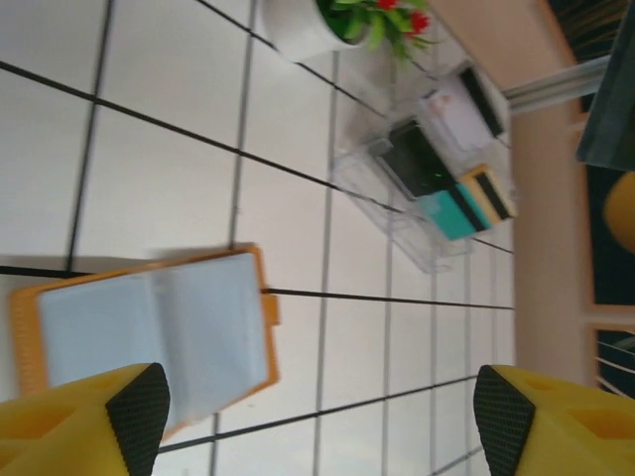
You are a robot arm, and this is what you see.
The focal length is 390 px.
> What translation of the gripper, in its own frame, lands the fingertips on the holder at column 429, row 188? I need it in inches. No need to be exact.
right by 4 inches / down by 2 inches / forward by 12 inches
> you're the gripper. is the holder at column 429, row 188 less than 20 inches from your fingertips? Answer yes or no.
yes
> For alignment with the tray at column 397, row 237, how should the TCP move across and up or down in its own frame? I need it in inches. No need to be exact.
right by 3 inches / down by 5 inches
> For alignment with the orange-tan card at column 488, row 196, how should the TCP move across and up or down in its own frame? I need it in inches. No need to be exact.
right by 7 inches / down by 3 inches
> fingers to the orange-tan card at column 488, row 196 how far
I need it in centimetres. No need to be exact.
37 centimetres
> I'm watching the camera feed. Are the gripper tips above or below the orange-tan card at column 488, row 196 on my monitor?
below
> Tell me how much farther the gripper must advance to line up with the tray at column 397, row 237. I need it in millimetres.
321 millimetres
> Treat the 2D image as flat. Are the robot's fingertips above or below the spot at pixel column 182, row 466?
above
